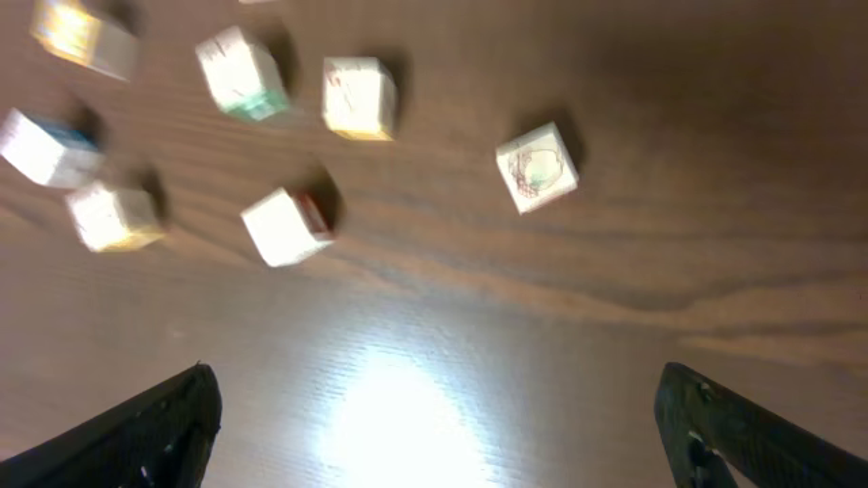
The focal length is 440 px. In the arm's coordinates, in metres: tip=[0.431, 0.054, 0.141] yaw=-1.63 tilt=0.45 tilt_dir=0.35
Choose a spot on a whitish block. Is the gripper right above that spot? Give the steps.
Whitish block: at (535, 163)
Where the gripper would land: (483, 301)
Error right in the image ≈ 0.026 m
Error up in the image ≈ 0.071 m
Image right, in the arm's axes = (cos(yaw), sin(yaw)) = (cos(-1.63), sin(-1.63)) = (-0.059, -0.998)
Image up, in the arm's axes = (-sin(yaw), cos(yaw)) = (0.998, -0.059)
Move = error right · image right + error up · image up = 0.026 · (-0.059, -0.998) + 0.071 · (0.998, -0.059) = (0.069, -0.030) m
New position = tip + move = (0.431, 0.054) + (0.069, -0.030) = (0.500, 0.024) m
Distance to move = √(0.069² + (-0.030)²) = 0.075 m
Lined up (within 0.02 m)? 0.075 ≥ 0.02, so no
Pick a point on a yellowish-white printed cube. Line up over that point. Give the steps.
Yellowish-white printed cube: at (113, 212)
Where the gripper would land: (483, 301)
Error right in the image ≈ -0.214 m
Error up in the image ≈ 0.049 m
Image right, in the arm's axes = (cos(yaw), sin(yaw)) = (cos(-1.63), sin(-1.63)) = (-0.059, -0.998)
Image up, in the arm's axes = (-sin(yaw), cos(yaw)) = (0.998, -0.059)
Move = error right · image right + error up · image up = -0.214 · (-0.059, -0.998) + 0.049 · (0.998, -0.059) = (0.062, 0.211) m
New position = tip + move = (0.431, 0.054) + (0.062, 0.211) = (0.493, 0.265) m
Distance to move = √(0.062² + 0.211²) = 0.220 m
Already lined up (within 0.02 m)? 0.220 ≥ 0.02, so no
